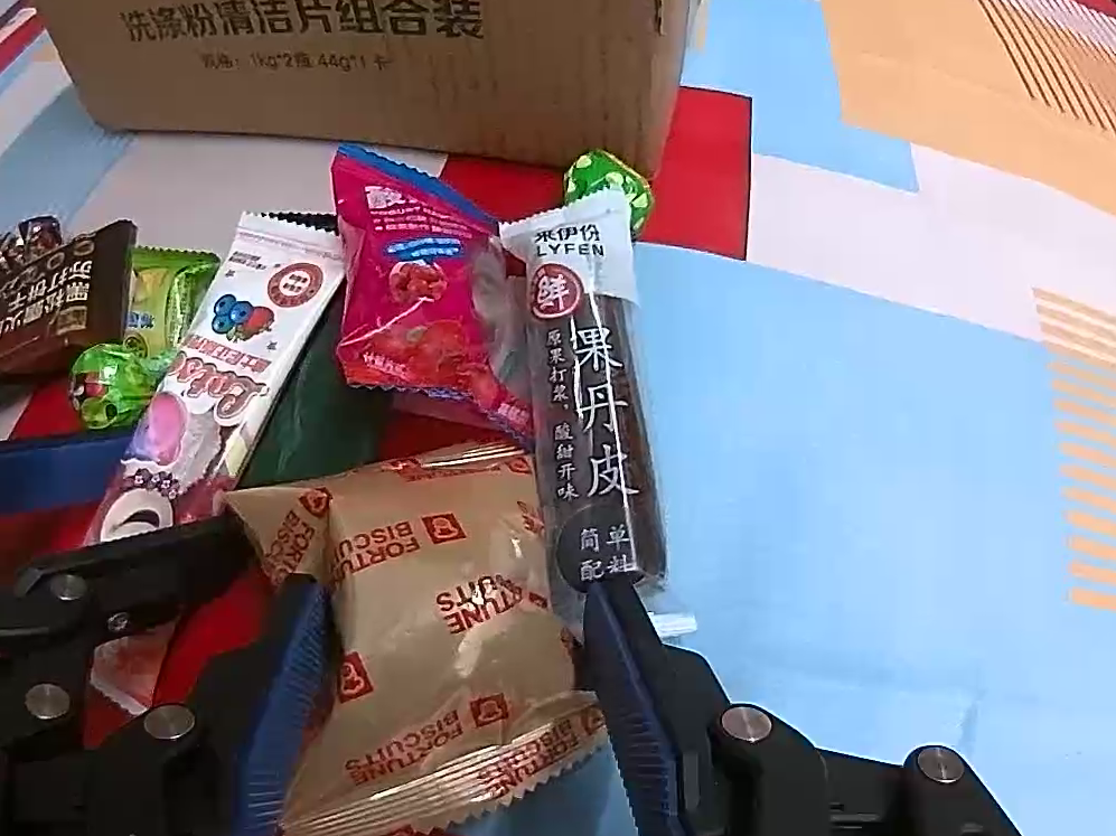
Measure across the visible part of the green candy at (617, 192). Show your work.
True size ≈ 2.4 cm
Opposite edges: (569, 168), (651, 209)
Apparent size = √((651 − 569)² + (209 − 168)²) = 92 px
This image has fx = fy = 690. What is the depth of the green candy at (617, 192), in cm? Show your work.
Distance = focal length × true size / apparent size = 690 × 2.4 / 92 = 18.0 cm
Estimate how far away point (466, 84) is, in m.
0.179
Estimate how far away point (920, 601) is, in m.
0.124
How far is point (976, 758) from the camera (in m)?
0.103
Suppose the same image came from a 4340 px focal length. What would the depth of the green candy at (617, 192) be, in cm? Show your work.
Distance = focal length × true size / apparent size = 4340 × 2.4 / 92 = 113.2 cm
